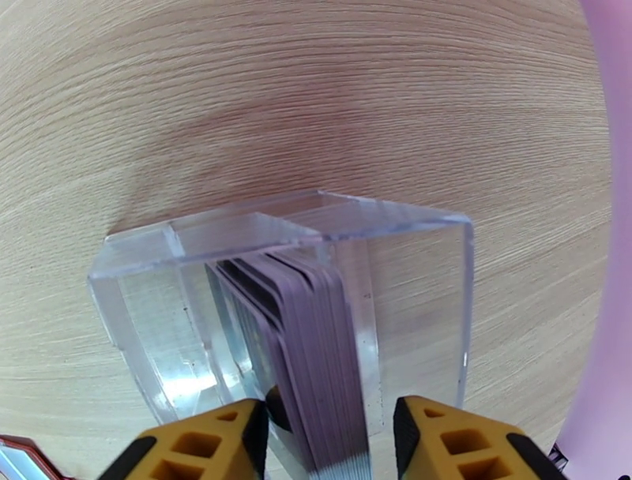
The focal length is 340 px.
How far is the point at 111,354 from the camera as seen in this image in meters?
0.125

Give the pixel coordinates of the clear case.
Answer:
(151, 316)

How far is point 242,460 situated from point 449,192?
0.414 feet

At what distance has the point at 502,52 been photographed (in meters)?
0.123

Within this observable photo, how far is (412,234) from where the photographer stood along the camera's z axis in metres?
0.137

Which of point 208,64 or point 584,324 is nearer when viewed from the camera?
point 208,64

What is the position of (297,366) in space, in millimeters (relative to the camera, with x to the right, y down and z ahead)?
(-7, 25, 66)

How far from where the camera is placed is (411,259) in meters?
0.140

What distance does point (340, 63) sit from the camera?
11.3 centimetres

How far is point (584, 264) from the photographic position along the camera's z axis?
17.0 centimetres

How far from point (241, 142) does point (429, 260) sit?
92 millimetres

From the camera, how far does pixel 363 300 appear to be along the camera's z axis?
0.461ft

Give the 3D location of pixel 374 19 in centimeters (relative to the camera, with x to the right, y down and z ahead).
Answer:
(1.9, -9.3, 11.0)

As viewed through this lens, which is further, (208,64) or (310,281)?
(208,64)

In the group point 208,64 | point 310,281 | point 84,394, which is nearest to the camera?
point 310,281

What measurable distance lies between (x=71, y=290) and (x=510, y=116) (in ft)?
0.724

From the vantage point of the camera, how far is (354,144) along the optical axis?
0.403ft

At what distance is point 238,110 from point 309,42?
38 mm
